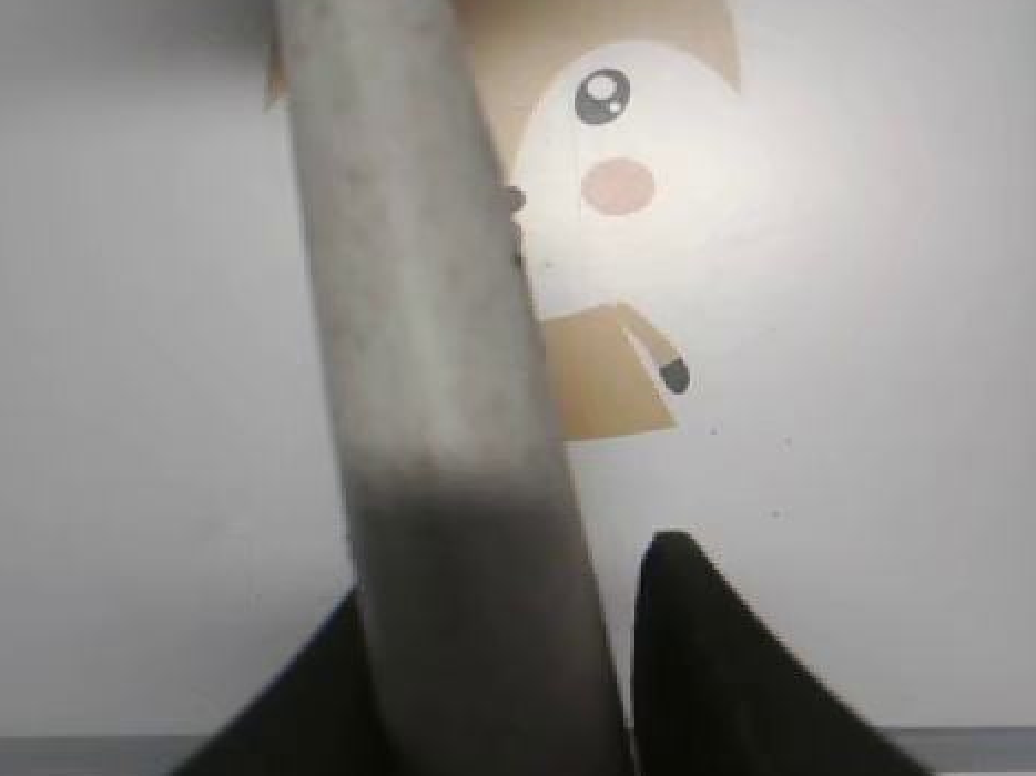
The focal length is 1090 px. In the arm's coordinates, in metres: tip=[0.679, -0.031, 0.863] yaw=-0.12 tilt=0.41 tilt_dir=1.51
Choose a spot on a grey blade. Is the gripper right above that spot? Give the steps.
Grey blade: at (433, 391)
Where the gripper would land: (539, 621)
Offset right in the image: about -0.008 m
Offset up in the image: about 0.026 m
Image right, in the arm's axes = (cos(yaw), sin(yaw)) = (cos(-0.12), sin(-0.12)) = (0.993, -0.120)
Image up, in the arm's axes = (-sin(yaw), cos(yaw)) = (0.120, 0.993)
Move = offset right * image right + offset up * image up = -0.008 * (0.993, -0.120) + 0.026 * (0.120, 0.993) = (-0.005, 0.027) m
New position = tip + move = (0.679, -0.031) + (-0.005, 0.027) = (0.674, -0.004) m
Length of the move = sqrt((-0.005)^2 + 0.027^2) = 0.027 m
Lined up (within 0.02 m)? 0.027 >= 0.02, so no
